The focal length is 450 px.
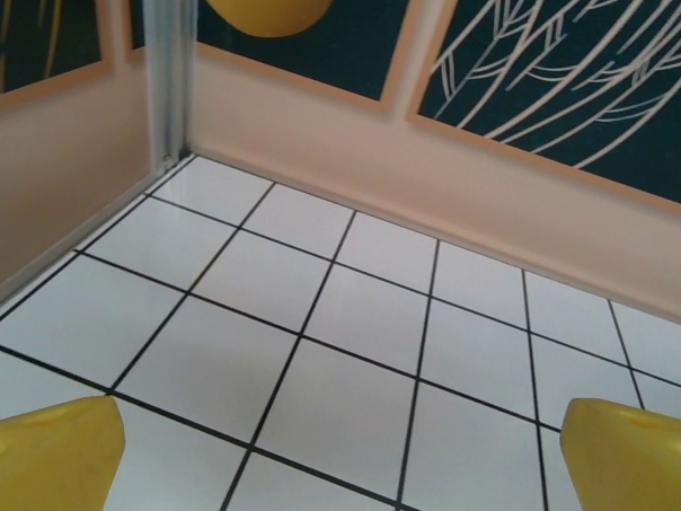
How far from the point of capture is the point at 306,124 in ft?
1.704

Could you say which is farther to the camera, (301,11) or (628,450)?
(301,11)

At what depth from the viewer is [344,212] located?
1.663 ft

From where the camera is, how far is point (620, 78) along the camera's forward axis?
413 mm

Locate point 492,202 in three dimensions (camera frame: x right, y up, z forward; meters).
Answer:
(0.175, 0.061, 0.515)

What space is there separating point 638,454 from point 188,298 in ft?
1.109

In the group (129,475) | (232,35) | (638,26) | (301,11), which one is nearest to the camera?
(129,475)

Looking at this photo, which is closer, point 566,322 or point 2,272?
point 2,272

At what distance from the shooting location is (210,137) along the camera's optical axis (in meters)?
0.561

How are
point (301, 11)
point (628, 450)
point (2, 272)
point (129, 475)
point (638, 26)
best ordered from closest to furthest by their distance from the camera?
point (628, 450) < point (129, 475) < point (2, 272) < point (638, 26) < point (301, 11)

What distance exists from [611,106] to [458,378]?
30.1 cm

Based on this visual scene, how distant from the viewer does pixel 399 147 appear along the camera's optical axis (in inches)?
19.93

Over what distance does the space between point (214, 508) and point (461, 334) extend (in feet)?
0.814

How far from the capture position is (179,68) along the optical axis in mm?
500

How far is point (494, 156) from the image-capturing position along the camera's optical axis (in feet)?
1.590

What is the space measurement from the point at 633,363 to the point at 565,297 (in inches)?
3.50

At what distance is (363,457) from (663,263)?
0.426 metres

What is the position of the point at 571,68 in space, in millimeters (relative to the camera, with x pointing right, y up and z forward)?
(217, 176, 418)

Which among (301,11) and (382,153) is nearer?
(301,11)

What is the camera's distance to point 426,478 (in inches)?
11.61

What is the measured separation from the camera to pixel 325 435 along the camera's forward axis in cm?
30.2

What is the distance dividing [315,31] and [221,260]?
25.4cm

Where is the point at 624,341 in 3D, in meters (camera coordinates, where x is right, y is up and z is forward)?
(0.287, -0.087, 0.449)
